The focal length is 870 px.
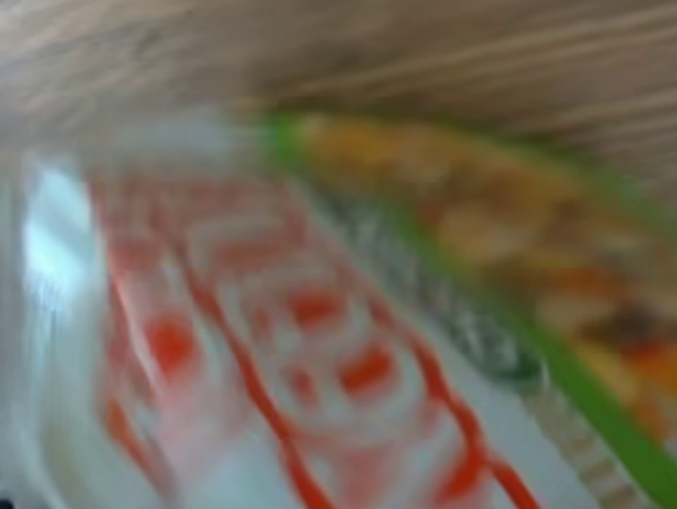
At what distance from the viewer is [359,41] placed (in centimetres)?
13.0

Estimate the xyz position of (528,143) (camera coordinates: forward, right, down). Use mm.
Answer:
(133, 30, -17)

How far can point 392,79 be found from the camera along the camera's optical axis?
132 millimetres

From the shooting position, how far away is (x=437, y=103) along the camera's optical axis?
132mm

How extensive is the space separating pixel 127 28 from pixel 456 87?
0.050m

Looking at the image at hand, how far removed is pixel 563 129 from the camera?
0.132m

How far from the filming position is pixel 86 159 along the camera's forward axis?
138 millimetres

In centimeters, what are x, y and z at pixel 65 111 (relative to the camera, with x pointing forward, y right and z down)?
(13.8, -4.1, -2.2)

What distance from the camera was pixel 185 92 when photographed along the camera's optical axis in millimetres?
135

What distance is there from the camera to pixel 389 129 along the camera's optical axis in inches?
5.27

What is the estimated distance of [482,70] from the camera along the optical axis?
0.130m

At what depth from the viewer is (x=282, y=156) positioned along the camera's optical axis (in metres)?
0.132

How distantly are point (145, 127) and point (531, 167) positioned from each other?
6.0 cm

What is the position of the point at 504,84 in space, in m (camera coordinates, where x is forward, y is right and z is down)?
(0.130, 0.026, -0.026)
